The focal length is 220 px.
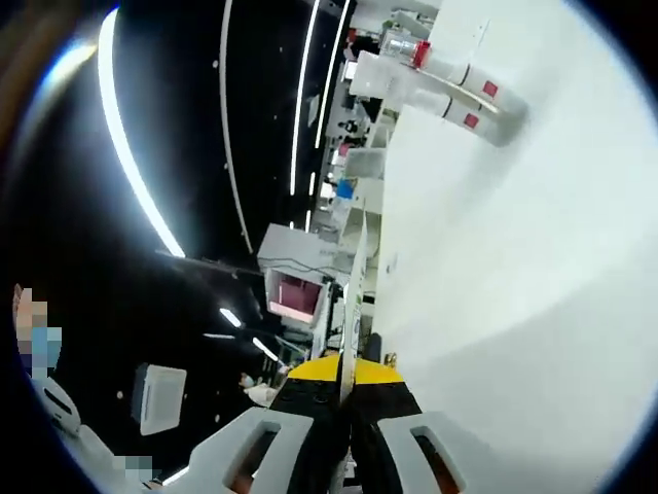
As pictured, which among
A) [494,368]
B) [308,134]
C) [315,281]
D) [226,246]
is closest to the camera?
[494,368]

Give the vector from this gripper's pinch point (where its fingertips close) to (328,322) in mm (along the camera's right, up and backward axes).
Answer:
(-58, -146, -534)

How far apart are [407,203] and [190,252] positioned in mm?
3062

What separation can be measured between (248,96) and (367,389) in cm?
375.9

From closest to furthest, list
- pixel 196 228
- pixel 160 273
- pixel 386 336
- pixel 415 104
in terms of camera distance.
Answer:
pixel 415 104 → pixel 386 336 → pixel 160 273 → pixel 196 228

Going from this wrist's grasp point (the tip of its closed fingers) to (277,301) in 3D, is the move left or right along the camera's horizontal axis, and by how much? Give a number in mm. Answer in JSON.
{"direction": "left", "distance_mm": 294}

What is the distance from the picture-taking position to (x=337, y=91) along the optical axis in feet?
14.054

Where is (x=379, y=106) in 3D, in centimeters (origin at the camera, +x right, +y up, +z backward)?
(41.7, 174.1, -203.0)

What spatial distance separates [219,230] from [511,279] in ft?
12.090

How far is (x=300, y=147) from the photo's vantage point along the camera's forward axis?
507.0cm

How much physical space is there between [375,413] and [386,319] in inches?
17.26

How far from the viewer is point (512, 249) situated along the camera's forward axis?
0.159 metres

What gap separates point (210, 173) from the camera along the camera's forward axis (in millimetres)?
2406

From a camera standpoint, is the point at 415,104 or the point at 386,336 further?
the point at 386,336

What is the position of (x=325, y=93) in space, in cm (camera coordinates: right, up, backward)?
(-46.6, 426.4, -441.9)

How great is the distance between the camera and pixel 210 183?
8.178 feet

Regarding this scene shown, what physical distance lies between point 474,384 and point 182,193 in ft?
9.634

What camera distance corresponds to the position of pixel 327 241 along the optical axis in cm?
405.0

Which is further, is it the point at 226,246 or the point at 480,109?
the point at 226,246

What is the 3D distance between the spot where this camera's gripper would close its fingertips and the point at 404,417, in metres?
0.072

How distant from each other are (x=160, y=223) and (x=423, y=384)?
224.4cm

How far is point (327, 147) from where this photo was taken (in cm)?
534.9

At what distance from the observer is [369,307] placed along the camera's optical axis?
202.7 cm

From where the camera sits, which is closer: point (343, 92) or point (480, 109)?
point (480, 109)

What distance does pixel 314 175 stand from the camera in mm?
5343

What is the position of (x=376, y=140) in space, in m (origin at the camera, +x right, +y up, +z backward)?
(0.384, 1.360, -2.230)

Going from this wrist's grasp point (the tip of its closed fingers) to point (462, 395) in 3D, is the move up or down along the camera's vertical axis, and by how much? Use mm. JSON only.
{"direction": "down", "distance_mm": 86}
